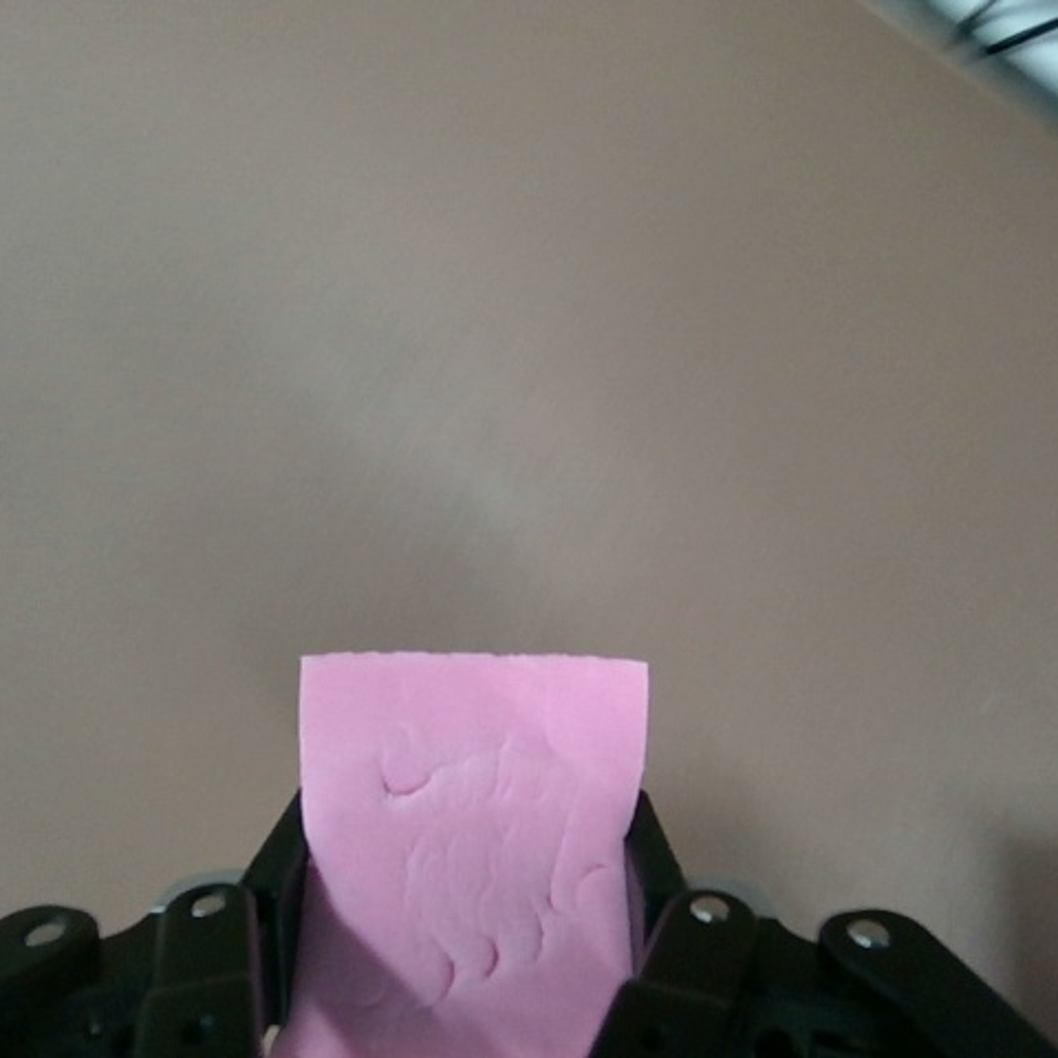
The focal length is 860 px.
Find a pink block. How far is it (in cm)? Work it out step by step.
Location: (468, 781)
Edges: (312, 850), (623, 869)
Span in the image = √((623 − 312)² + (869 − 850)²) = 312 px
Real span ≈ 5.0 cm
Distance = focal length × real span / span in the image = 860 × 5.0 / 312 = 13.8 cm
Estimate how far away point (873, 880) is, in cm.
24.7
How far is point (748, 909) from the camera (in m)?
0.116
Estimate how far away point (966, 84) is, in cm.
27.8
